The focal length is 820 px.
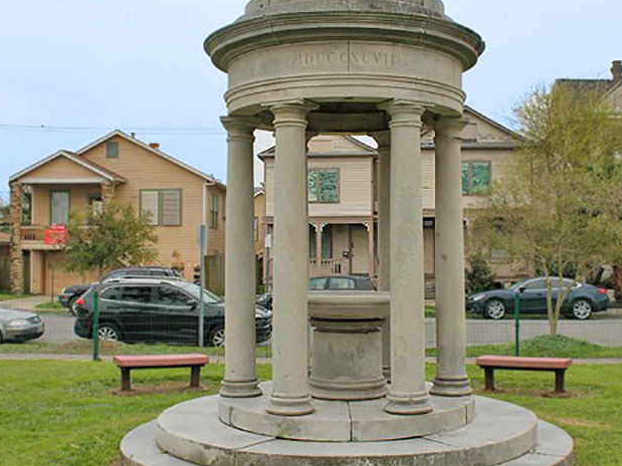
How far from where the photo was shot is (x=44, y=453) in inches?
344

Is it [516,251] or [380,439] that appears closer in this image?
[380,439]

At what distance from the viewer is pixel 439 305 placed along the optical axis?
941 centimetres

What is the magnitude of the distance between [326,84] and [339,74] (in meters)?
0.16

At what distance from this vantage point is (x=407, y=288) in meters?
7.91

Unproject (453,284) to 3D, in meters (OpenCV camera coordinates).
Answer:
(1.63, 0.59, 9.30)

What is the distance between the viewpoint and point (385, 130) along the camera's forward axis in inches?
418

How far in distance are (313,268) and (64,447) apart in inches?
1185

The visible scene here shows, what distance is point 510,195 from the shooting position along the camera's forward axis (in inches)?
887

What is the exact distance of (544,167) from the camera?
999 inches

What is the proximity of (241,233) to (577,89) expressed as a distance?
89.6 ft

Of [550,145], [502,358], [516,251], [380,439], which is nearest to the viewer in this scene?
[380,439]

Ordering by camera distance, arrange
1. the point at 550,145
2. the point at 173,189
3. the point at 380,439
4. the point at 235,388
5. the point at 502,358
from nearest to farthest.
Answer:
the point at 380,439 < the point at 235,388 < the point at 502,358 < the point at 550,145 < the point at 173,189

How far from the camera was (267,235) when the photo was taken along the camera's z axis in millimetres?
31932

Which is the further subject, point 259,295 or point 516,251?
point 259,295

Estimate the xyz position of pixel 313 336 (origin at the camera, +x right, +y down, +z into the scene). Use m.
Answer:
(0.02, 1.19, 9.34)

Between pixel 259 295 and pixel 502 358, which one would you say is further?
pixel 259 295

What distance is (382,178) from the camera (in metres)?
10.7

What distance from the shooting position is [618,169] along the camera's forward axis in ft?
85.9

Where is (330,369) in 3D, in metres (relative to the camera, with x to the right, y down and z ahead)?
(0.21, 1.49, 8.98)

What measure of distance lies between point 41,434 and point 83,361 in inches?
290

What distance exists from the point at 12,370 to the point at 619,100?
31120mm

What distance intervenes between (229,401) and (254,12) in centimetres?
407
